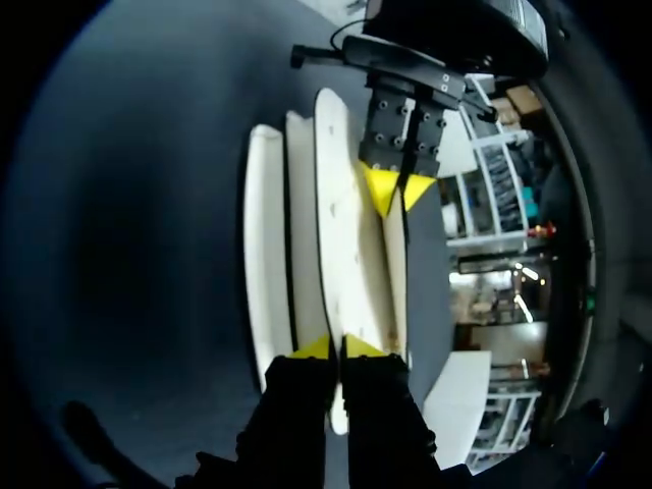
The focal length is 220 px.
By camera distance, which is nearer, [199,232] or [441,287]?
[199,232]

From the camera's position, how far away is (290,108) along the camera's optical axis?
17.2 centimetres

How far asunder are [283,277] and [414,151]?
0.410 feet

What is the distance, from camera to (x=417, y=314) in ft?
1.159

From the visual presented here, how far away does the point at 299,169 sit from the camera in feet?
0.449

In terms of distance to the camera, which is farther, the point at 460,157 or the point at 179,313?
the point at 460,157

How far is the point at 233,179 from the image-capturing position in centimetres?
12.8

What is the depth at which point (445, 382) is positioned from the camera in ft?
1.428

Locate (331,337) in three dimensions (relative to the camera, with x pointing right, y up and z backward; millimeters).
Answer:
(-2, -40, -97)

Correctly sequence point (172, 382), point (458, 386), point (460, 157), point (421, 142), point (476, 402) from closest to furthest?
1. point (172, 382)
2. point (421, 142)
3. point (476, 402)
4. point (458, 386)
5. point (460, 157)

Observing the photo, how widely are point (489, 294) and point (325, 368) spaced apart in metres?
4.077

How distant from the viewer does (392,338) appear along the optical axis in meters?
0.146

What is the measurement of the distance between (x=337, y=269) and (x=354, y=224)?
0.105 ft

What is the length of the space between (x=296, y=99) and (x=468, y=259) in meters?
2.612

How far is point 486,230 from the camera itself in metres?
2.134

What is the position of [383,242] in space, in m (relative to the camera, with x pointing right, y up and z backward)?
(0.034, 0.008, -0.155)

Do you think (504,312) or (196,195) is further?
(504,312)

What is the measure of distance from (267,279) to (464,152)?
1.877ft

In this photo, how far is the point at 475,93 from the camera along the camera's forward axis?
6.961 ft

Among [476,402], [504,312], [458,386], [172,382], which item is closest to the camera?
[172,382]

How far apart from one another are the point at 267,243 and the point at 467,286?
13.270 feet

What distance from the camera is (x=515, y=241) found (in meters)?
1.737

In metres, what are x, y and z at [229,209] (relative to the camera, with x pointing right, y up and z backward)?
(-0.068, 0.028, -0.125)
